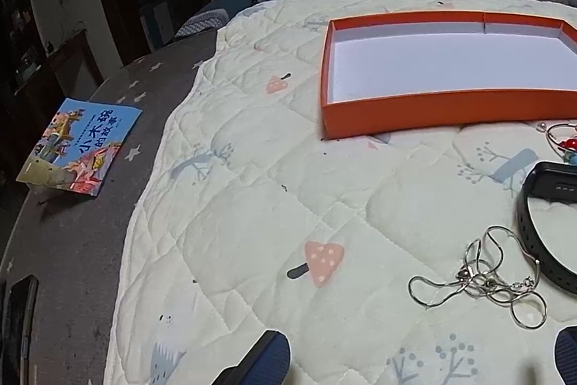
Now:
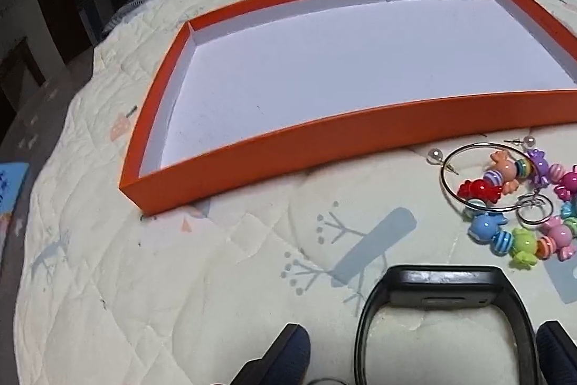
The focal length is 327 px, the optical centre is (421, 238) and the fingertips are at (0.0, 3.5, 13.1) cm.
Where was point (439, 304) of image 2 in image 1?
[561, 192]
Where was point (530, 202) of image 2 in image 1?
out of view
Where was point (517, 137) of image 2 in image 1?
out of view
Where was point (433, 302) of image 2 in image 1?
[558, 189]
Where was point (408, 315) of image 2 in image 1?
[542, 202]
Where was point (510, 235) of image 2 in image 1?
out of view
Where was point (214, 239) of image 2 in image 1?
[398, 155]
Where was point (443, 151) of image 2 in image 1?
[546, 124]
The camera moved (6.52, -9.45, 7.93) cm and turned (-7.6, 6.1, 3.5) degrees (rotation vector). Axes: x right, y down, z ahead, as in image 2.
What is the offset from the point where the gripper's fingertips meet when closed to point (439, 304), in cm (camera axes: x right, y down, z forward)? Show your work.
In image 1: (561, 192)
Lens distortion: small
With the camera's turn undone = (561, 192) rotated by (7.6, -6.1, -3.5) degrees = (521, 142)
Parallax in y = 142 - 304 = -162 px
Pixels from centre = 142 - 238 = -96 px
Depth = (focal length * move down - pixels from centre * move ahead) / parallax = (327 * (-9.45) - (-96) * 7.93) / (-162) = (-3090.15 - (-761.28)) / (-162) = -2328.87 / (-162) = 14.4 cm
Right of the camera = (x - centre x) * depth / focal length = (439 - 421) * 14.4 / 327 = 0.8 cm
Down from the camera = (y - centre y) * depth / focal length = (304 - 238) * 14.4 / 327 = 2.9 cm
Offset = (right, down, depth) - fingertips = (0.8, 2.9, 14.4) - (0.0, 3.5, 13.1) = (0.8, -0.6, 1.3) cm
Between the fingers? maybe
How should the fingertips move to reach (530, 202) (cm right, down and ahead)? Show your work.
In image 1: out of view, so can't triangulate
Estimated depth: about 17.6 cm
Right of the camera: about 6.2 cm
Down from the camera: about -2.0 cm
Offset = (right, down, depth) - fingertips = (6.2, -2.0, 17.6) - (0.0, 3.5, 13.1) = (6.2, -5.5, 4.5) cm
Between the fingers? no
